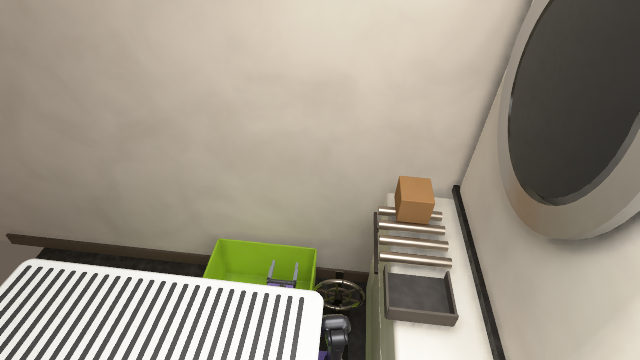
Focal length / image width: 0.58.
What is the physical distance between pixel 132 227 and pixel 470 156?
6.622 feet

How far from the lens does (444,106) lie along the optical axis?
5.271 feet

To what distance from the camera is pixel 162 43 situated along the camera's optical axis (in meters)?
1.547

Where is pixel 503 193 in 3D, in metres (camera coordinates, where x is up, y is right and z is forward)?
(-0.049, 0.663, 1.355)

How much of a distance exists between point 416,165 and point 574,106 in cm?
93.9

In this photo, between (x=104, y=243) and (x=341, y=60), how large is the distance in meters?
2.024

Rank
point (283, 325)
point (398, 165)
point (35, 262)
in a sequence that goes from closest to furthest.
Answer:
point (283, 325) < point (35, 262) < point (398, 165)

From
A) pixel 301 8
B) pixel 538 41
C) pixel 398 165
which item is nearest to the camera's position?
pixel 538 41

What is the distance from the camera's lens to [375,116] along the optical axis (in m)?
1.671

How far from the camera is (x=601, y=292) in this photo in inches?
32.47

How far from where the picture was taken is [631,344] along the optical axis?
0.769 metres

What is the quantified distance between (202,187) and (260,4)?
1050mm

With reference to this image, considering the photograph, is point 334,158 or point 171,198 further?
point 171,198

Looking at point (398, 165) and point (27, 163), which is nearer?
point (398, 165)

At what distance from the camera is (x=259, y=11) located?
1426 millimetres

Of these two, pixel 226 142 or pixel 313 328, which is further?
pixel 226 142

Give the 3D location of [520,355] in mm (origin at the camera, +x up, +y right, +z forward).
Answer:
(-530, 606, 1133)

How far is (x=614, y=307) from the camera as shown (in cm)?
78.4

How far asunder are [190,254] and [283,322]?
1.807 meters

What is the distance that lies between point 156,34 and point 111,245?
1583 millimetres

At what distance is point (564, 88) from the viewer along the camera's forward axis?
952 mm

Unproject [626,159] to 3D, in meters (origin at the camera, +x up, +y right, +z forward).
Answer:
(0.040, 0.591, 0.723)

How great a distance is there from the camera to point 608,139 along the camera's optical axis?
30.60 inches
